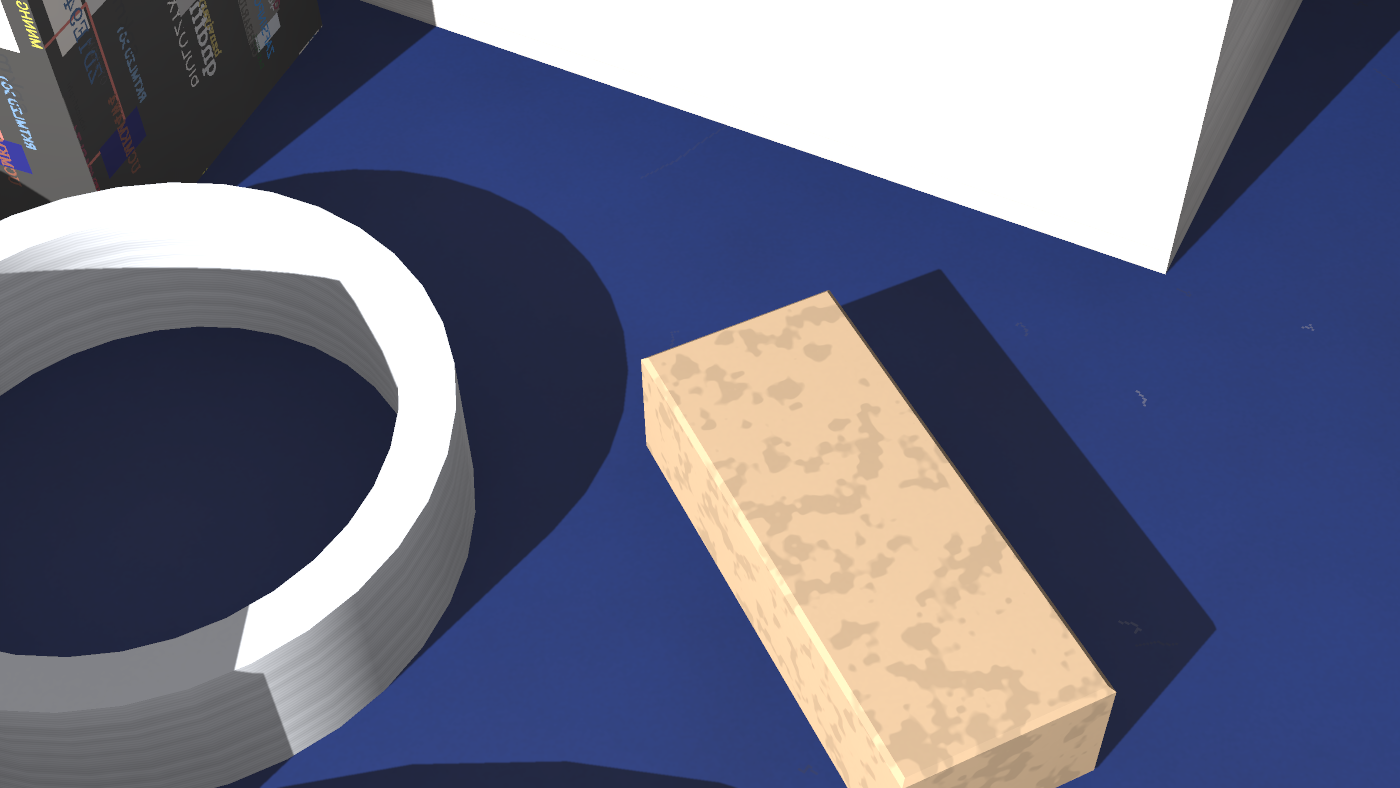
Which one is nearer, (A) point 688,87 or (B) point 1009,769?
(B) point 1009,769

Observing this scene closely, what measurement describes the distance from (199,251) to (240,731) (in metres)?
0.081

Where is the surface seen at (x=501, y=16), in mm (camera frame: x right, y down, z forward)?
(-35, -67, 339)

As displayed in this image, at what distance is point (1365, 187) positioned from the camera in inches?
12.55

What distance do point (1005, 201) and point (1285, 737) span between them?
0.101 meters

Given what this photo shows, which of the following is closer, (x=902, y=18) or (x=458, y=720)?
(x=458, y=720)

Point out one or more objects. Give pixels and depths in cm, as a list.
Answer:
- box (869,561): 24.7 cm

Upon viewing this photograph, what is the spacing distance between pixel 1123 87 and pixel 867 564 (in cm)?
8.8

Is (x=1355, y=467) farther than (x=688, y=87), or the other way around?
(x=688, y=87)

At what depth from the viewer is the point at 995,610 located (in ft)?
0.794

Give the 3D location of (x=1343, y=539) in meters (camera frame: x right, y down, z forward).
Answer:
(0.092, 0.021, 0.274)

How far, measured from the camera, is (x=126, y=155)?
30.2cm

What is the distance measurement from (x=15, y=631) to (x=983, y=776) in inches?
5.32

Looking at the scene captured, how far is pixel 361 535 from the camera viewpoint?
0.813ft

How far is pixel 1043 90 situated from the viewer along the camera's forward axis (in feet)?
0.958

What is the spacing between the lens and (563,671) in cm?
26.2

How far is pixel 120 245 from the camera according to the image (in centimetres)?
28.8

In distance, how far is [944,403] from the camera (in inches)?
11.45
